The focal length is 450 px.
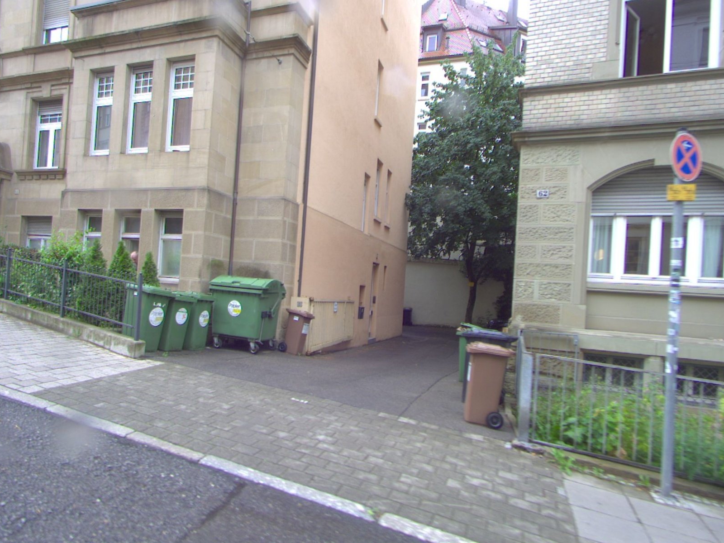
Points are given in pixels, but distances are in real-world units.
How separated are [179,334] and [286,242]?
307cm

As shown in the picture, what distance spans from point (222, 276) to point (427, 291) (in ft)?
65.3

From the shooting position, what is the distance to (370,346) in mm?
15687

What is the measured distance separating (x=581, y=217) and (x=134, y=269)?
7795mm

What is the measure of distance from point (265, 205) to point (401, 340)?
10607 mm

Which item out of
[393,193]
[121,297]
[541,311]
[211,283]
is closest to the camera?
[121,297]

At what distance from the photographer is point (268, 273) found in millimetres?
9575

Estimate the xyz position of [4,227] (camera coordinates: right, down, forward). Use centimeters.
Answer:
(-1008, -120, 1208)

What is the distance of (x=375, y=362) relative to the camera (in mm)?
10778

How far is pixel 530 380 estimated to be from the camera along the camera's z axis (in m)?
4.77

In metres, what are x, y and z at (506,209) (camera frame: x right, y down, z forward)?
(6.02, -2.47, 19.12)

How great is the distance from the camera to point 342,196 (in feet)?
42.7

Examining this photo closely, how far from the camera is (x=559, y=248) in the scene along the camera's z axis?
7941 mm

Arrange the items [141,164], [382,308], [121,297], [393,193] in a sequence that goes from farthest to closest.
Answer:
[393,193], [382,308], [141,164], [121,297]

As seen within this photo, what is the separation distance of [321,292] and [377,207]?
6152 millimetres

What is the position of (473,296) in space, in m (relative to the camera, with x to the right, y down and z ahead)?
(5.76, 1.27, 23.63)

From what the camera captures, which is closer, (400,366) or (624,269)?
(624,269)

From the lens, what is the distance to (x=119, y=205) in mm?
9625

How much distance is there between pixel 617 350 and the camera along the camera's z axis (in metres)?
7.53

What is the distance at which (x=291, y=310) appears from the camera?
31.1ft

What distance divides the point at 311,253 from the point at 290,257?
113 centimetres

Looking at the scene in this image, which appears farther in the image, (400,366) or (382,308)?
(382,308)

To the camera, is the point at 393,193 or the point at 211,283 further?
the point at 393,193
